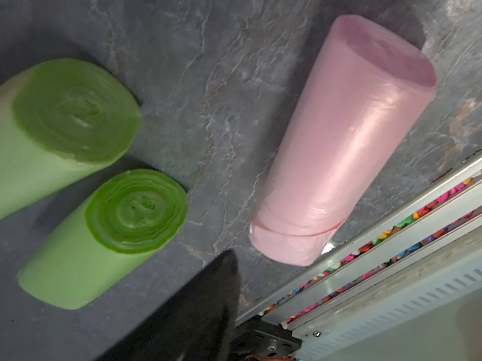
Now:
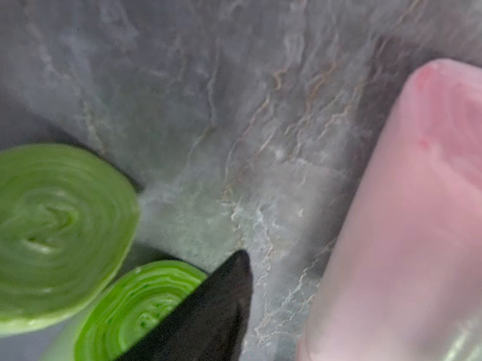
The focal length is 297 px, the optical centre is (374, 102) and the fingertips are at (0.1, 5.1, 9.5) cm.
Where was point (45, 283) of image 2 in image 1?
[86, 143]
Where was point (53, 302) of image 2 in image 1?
[91, 156]
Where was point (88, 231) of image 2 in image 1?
[108, 120]
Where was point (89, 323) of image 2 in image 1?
[95, 200]
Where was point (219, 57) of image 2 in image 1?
[211, 6]
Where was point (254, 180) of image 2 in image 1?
[226, 95]
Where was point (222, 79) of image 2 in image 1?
[211, 20]
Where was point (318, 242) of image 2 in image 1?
[268, 147]
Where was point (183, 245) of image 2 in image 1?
[164, 156]
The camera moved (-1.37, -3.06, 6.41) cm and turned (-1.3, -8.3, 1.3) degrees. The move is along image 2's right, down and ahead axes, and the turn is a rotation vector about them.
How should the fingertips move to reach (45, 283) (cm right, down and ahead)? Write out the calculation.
Match in image 1: (86, 143)
Lens distortion: small
Corrected for the turn = (86, 143) rotated by (1.3, 8.3, -1.3) degrees = (161, 137)
Shift in y = 137 - 283 = -146 px
Pixels from centre = 137 - 102 = 35 px
Depth = (focal length * move down - pixels from centre * move ahead) / shift = (297 * (-3.06) - 35 * 6.41) / (-146) = (-908.82 - 224.35) / (-146) = -1133.17 / (-146) = 7.8 cm
Right of the camera ~ -8.7 cm
Down from the camera ~ 4.4 cm
From the fingertips = (right, down, depth) - fingertips = (-8.7, 4.4, 7.8) - (0.1, 5.1, 9.5) = (-8.8, -0.7, -1.7) cm
Would the fingertips close on that exact spot? no
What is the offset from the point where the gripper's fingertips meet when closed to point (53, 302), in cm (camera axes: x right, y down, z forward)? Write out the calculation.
Match in image 1: (91, 156)
Lens distortion: small
Corrected for the turn = (91, 156) rotated by (1.3, 8.3, -1.3) degrees = (165, 149)
Shift in y = 149 - 302 = -153 px
Pixels from centre = 149 - 102 = 47 px
Depth = (focal length * move down - pixels from centre * move ahead) / shift = (297 * (-3.06) - 47 * 6.41) / (-153) = (-908.82 - 301.27) / (-153) = -1210.09 / (-153) = 7.9 cm
Right of the camera ~ -8.6 cm
Down from the camera ~ 5.0 cm
From the fingertips = (right, down, depth) - fingertips = (-8.6, 5.0, 7.9) - (0.1, 5.1, 9.5) = (-8.7, -0.1, -1.6) cm
Would the fingertips close on that exact spot? no
